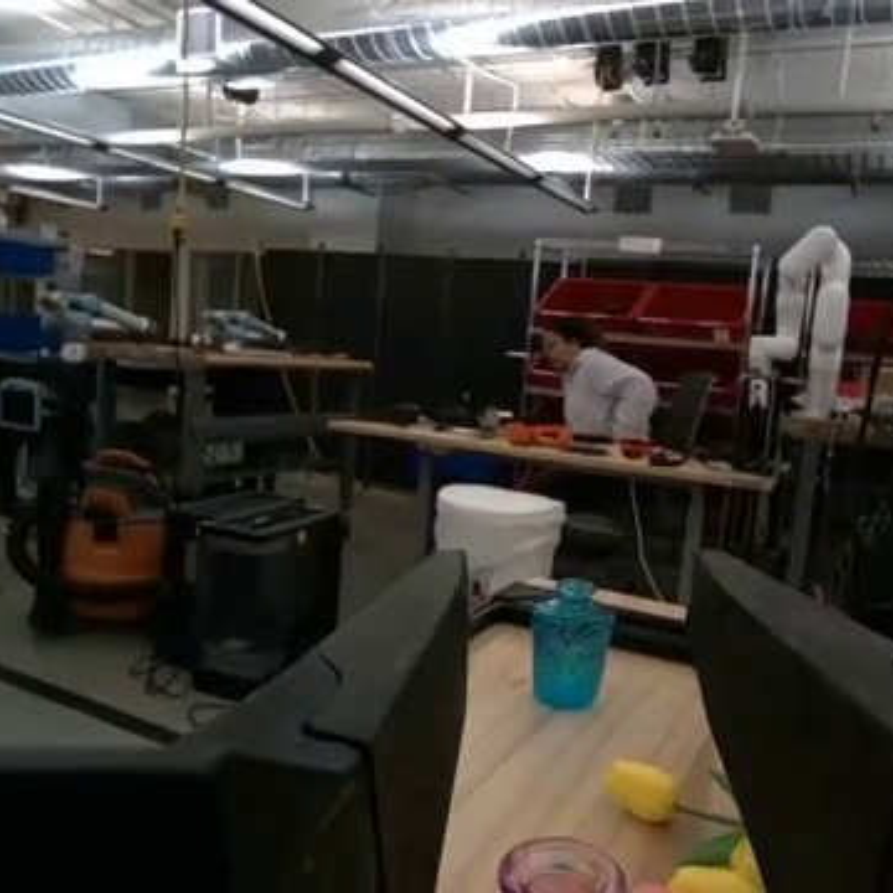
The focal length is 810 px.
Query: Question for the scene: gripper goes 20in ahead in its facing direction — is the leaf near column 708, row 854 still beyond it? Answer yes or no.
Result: No
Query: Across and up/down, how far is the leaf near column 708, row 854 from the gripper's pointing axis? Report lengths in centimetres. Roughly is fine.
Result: Go 10cm to the right and 32cm down.
